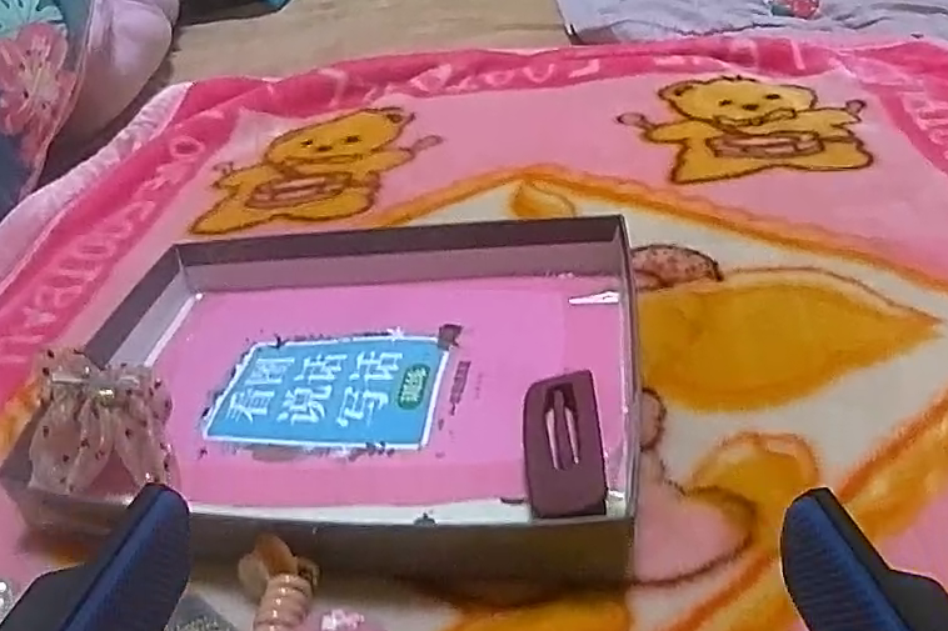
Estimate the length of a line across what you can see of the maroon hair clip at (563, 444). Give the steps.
Real size ≈ 3.4 cm
Opposite edges: (523, 449), (602, 441)
Size in the image = √((602 − 523)² + (449 − 441)²) = 79 px
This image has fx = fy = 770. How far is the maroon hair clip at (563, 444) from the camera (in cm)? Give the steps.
Distance = focal length × real size ÷ size in the image = 770 × 3.4 ÷ 79 = 33.1 cm
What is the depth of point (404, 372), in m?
0.400
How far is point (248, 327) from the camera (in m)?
0.464
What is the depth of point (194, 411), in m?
0.398
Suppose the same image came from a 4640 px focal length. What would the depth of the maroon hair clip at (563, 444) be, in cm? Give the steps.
Distance = focal length × real size ÷ size in the image = 4640 × 3.4 ÷ 79 = 199.7 cm
